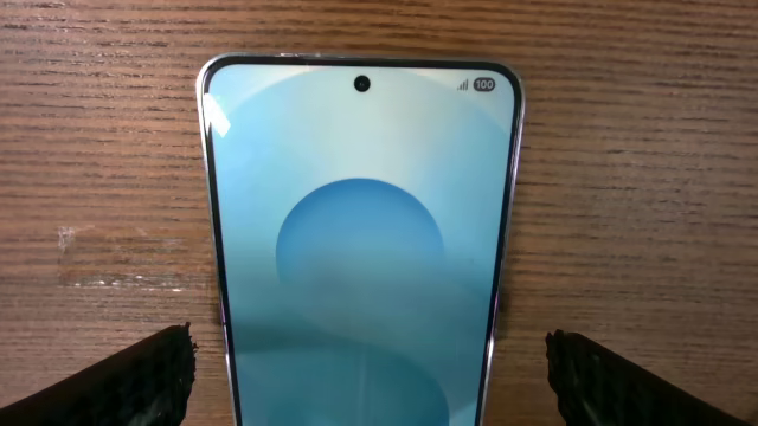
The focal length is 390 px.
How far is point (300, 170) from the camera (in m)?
0.09
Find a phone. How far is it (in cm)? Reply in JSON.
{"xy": [361, 147], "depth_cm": 8.6}
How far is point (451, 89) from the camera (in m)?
0.08
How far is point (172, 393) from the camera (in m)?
0.09
